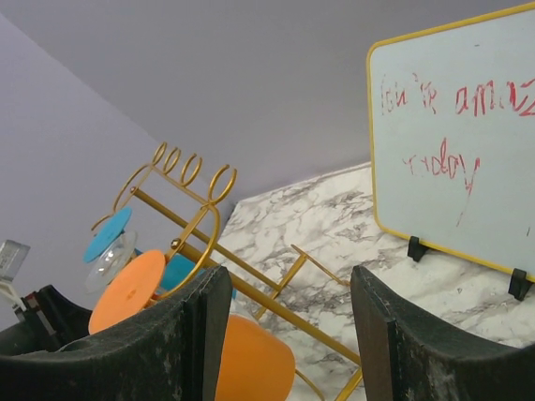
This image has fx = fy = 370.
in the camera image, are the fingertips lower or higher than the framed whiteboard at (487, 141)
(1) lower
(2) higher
(1) lower
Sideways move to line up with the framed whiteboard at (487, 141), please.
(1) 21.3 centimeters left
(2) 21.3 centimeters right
(2) 21.3 centimeters right
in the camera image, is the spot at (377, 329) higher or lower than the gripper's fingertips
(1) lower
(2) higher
(1) lower
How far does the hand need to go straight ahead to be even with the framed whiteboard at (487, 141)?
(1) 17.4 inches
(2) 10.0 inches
(2) 10.0 inches
